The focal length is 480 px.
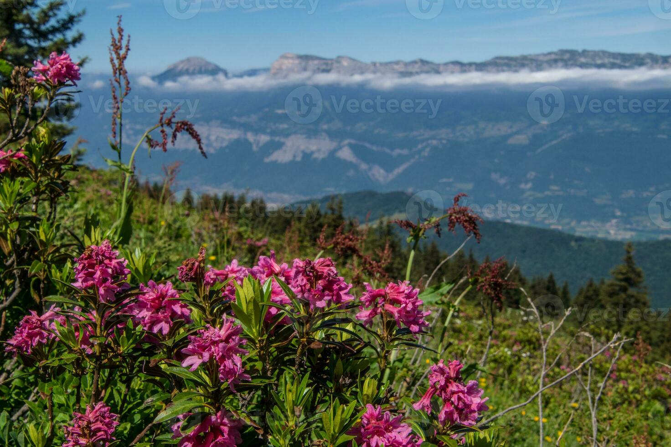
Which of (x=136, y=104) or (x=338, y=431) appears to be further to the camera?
(x=136, y=104)

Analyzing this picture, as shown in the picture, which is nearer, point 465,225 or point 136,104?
point 465,225

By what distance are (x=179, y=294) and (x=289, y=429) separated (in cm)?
65

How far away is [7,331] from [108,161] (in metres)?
1.30

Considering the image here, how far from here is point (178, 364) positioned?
1.50 metres

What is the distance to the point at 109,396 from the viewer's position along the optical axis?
8.49ft

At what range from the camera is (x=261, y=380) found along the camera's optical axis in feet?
4.95

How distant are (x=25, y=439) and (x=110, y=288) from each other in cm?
93

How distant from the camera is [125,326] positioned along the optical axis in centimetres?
181

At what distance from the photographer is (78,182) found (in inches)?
374

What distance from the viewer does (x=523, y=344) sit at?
30.0 feet

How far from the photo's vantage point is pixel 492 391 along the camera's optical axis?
646cm

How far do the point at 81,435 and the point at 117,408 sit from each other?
0.90 m

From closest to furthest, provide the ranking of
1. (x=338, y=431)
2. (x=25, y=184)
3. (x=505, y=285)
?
(x=338, y=431)
(x=25, y=184)
(x=505, y=285)

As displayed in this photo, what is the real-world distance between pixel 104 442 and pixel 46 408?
3.53 ft

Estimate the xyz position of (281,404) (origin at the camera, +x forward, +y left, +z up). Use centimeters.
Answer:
(157, 18, -59)

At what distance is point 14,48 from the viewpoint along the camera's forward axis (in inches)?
987

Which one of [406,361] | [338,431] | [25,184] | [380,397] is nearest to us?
[338,431]

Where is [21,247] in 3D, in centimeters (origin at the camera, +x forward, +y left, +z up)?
(268, 174, -13)

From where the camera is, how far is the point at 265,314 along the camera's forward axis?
5.54ft

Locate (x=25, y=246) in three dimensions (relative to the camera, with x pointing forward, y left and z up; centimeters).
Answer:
(270, 173, -13)

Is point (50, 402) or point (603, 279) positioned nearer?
point (50, 402)

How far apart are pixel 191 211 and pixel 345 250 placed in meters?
7.17
